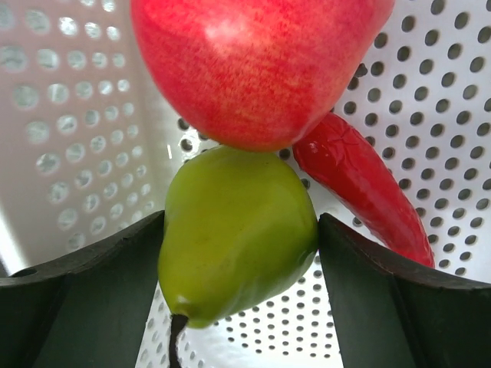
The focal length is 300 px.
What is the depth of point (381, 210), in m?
0.138
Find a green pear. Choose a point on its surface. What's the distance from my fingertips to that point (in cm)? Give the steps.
Where the fingertips would meet: pixel (240, 219), depth ≈ 14.9 cm
Green pear: pixel (230, 230), depth ≈ 10.5 cm
Forward = object depth - fingertip depth = 10.5 - 14.9 = -4.4 cm
Right of the fingertips ≈ -0.2 cm
Down from the fingertips ≈ -0.2 cm
Total distance = sqrt(forward^2 + right^2 + down^2) = sqrt((-4.4)^2 + (-0.2)^2 + (-0.2)^2) = 4.4 cm
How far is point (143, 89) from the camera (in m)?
0.150
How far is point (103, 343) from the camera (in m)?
0.086
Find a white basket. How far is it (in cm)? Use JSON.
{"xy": [77, 115], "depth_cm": 11.7}
